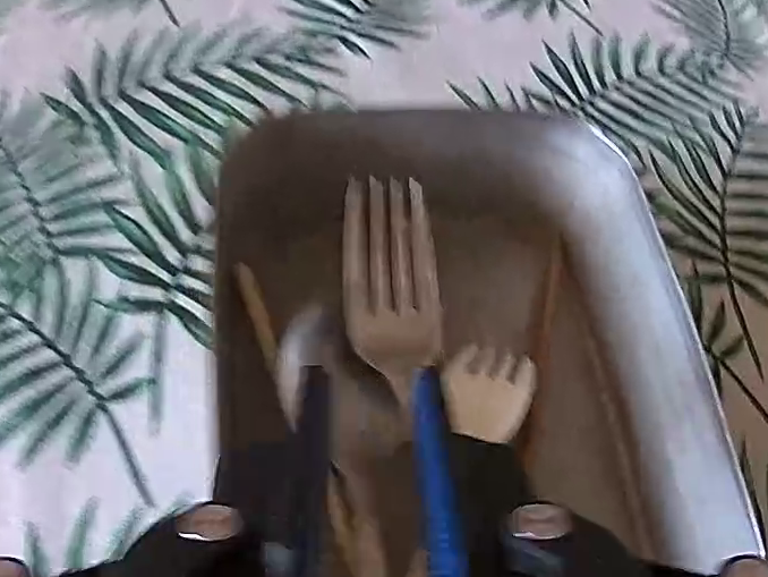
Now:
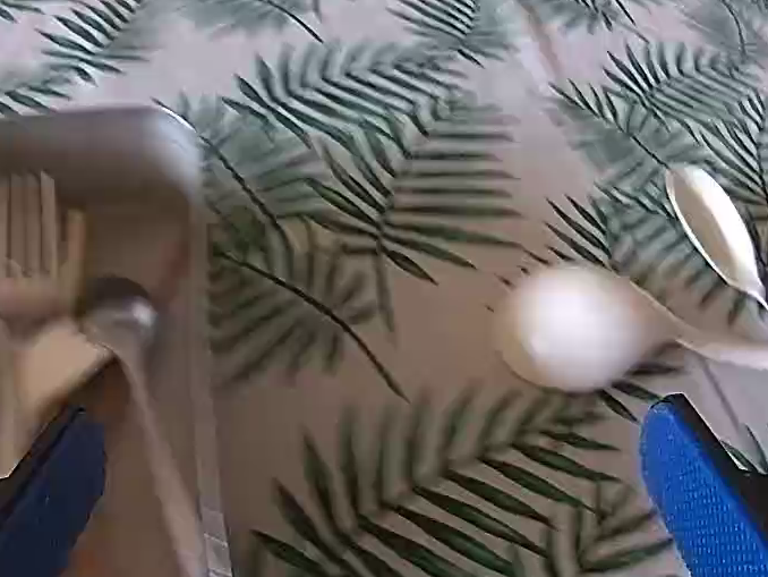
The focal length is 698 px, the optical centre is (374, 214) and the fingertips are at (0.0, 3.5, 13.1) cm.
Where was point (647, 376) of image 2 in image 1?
out of view
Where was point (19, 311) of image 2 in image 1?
[383, 356]
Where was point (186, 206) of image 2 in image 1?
[579, 229]
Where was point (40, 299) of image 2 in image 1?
[408, 342]
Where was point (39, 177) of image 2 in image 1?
[407, 186]
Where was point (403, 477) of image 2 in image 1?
out of view
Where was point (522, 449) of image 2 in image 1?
out of view
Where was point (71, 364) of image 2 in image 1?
[505, 411]
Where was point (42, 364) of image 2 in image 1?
[471, 413]
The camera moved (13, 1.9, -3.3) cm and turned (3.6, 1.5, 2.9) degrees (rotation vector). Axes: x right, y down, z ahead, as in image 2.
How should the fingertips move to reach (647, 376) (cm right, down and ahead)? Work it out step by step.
Same point in image 1: out of view, so can't triangulate
Depth ≈ 24.8 cm
Right of the camera ≈ 10.4 cm
Down from the camera ≈ 6.2 cm
From the fingertips = (right, down, depth) - fingertips = (10.4, 6.2, 24.8) - (0.0, 3.5, 13.1) = (10.4, 2.7, 11.7) cm
Between the fingers? no
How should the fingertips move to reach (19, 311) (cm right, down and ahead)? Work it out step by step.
Same point in image 1: (383, 356)
Lens distortion: too large to triangulate
Depth ≈ 22.0 cm
Right of the camera ≈ -12.4 cm
Down from the camera ≈ 3.4 cm
From the fingertips = (right, down, depth) - fingertips = (-12.4, 3.4, 22.0) - (0.0, 3.5, 13.1) = (-12.4, -0.1, 8.9) cm
Between the fingers? no
